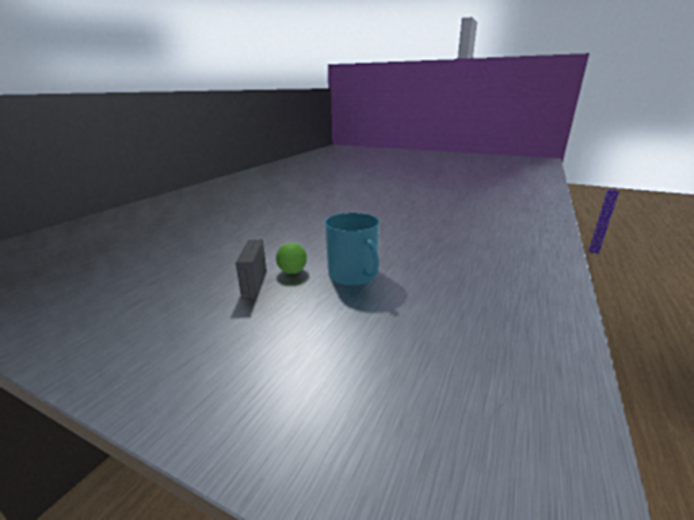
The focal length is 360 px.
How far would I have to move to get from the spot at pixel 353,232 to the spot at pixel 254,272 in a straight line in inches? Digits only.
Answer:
6.6
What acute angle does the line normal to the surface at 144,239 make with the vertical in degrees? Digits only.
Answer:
0
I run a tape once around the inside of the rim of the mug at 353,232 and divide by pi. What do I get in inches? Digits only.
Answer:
3.6
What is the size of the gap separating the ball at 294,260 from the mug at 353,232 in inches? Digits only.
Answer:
1.4
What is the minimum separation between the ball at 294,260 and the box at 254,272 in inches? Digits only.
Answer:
0.8
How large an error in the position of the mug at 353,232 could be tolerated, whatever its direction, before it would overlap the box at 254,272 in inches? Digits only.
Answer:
4.4
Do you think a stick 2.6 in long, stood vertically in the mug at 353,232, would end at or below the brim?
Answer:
yes
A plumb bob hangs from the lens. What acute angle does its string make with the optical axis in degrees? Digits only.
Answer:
64
